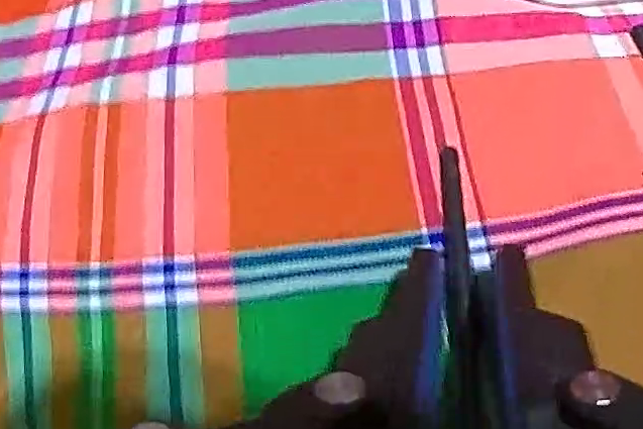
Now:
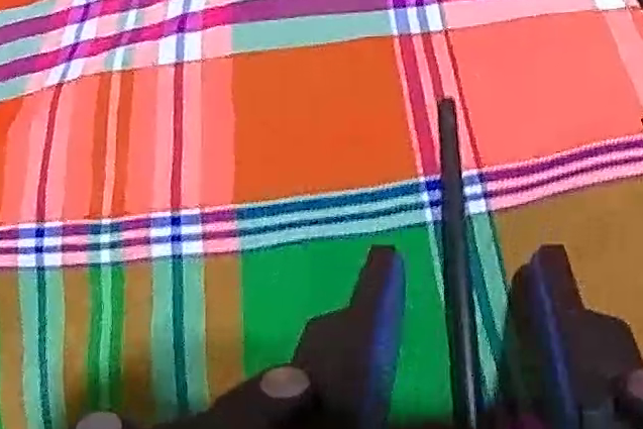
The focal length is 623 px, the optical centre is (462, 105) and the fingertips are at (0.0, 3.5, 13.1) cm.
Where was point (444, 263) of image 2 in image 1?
[449, 318]
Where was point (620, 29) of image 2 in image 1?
[621, 78]
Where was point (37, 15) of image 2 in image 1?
[18, 36]
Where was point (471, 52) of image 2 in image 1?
[473, 99]
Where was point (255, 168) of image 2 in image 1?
[251, 213]
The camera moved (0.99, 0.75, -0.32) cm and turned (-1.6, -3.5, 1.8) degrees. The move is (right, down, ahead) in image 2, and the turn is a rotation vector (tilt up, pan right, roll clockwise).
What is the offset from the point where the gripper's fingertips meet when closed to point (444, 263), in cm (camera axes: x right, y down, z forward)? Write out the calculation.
Match in image 1: (449, 318)
Lens distortion: small
Without the rotation = (449, 318) rotated by (1.6, 3.5, -1.8) degrees = (493, 299)
Shift in x = 493 − 444 = 49 px
Pixels from centre = 493 − 462 = 31 px
Depth = (focal length × move right − pixels from centre × move ahead) / shift = (623 × 0.99 − 31 × (-0.32)) / 49 = (616.77 − (-9.92)) / 49 = 626.69 / 49 = 12.8 cm
Right of the camera = (x − centre x) × depth / focal length = (444 − 462) × 12.8 / 623 = -0.4 cm
Down from the camera = (y − centre y) × depth / focal length = (263 − 105) × 12.8 / 623 = 3.2 cm
Offset = (right, down, depth) − fingertips = (-0.4, 3.2, 12.8) − (0.0, 3.5, 13.1) = (-0.4, -0.3, -0.3) cm
Would the fingertips close on that exact spot? yes
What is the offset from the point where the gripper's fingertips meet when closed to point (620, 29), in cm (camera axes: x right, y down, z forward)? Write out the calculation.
Match in image 1: (621, 78)
Lens distortion: small
Without the rotation = (621, 78) rotated by (1.6, 3.5, -1.8) degrees = (661, 54)
Shift in x = 661 − 620 = 41 px
Pixels from centre = 661 − 462 = 199 px
Depth = (focal length × move right − pixels from centre × move ahead) / shift = (623 × 0.99 − 199 × (-0.32)) / 41 = (616.77 − (-63.68)) / 41 = 680.45 / 41 = 16.6 cm
Right of the camera = (x − centre x) × depth / focal length = (620 − 462) × 16.6 / 623 = 4.2 cm
Down from the camera = (y − centre y) × depth / focal length = (29 − 105) × 16.6 / 623 = -2.0 cm
Offset = (right, down, depth) − fingertips = (4.2, -2.0, 16.6) − (0.0, 3.5, 13.1) = (4.2, -5.5, 3.5) cm
Would the fingertips close on that exact spot? no
